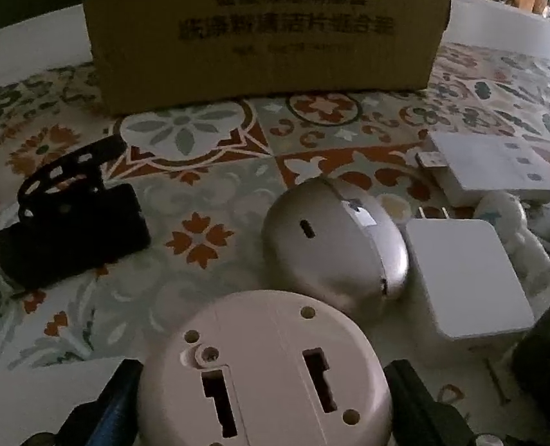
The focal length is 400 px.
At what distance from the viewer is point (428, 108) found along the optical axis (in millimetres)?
260

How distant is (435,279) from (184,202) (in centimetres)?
11.7

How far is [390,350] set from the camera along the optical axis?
0.135m

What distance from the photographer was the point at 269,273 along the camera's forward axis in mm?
147

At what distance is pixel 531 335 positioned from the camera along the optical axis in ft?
0.374

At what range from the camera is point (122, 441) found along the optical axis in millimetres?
82

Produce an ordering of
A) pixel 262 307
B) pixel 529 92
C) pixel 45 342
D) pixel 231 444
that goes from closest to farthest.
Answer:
pixel 231 444, pixel 262 307, pixel 45 342, pixel 529 92

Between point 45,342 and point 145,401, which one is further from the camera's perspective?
point 45,342

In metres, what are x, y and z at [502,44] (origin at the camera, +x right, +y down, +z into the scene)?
(0.296, -0.243, 0.420)

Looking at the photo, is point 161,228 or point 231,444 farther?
point 161,228

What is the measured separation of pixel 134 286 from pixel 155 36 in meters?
0.144

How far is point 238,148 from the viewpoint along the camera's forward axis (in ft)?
0.704

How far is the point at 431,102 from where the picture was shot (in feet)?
0.880

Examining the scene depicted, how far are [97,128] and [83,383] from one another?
16.8cm

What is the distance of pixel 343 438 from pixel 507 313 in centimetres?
8.1

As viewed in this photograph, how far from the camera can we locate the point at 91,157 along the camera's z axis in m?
0.136

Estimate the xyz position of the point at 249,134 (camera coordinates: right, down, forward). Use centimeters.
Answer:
(-1.5, -5.1, 22.4)

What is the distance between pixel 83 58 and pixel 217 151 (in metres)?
0.218

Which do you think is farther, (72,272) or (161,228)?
(161,228)

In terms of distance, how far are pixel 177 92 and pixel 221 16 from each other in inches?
2.27

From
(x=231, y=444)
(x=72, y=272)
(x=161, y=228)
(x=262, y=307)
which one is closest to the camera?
(x=231, y=444)

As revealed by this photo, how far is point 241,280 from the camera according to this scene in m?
0.155

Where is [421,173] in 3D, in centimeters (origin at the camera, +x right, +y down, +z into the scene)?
(8.0, -2.8, 20.7)
